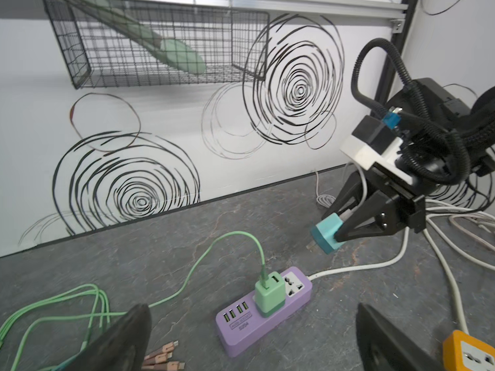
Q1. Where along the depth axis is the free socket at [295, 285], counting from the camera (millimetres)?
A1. That's 364mm.

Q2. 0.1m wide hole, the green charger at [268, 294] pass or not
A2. yep

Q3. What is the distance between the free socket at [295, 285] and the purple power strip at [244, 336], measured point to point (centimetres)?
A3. Somewhere around 11.0cm.

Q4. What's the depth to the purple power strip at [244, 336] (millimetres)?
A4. 302mm or so.

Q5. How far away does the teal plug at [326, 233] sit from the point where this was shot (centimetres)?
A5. Looks like 30.1cm.

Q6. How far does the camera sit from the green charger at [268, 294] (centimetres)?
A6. 30.1cm from the camera.

